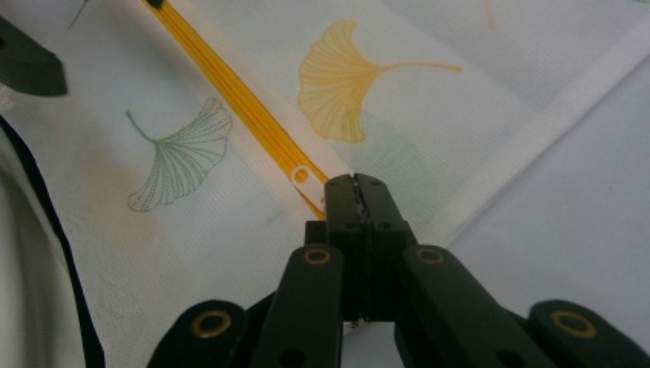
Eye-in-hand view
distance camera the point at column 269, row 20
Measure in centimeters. 15.2 centimeters.
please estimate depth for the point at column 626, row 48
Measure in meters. 0.116 meters.
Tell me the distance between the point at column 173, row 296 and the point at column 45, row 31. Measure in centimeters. 17.5 centimeters.
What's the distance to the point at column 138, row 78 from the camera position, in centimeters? 15.8 centimeters.
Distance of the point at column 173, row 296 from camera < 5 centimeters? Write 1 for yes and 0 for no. 0
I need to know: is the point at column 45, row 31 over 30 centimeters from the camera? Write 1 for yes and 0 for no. 0
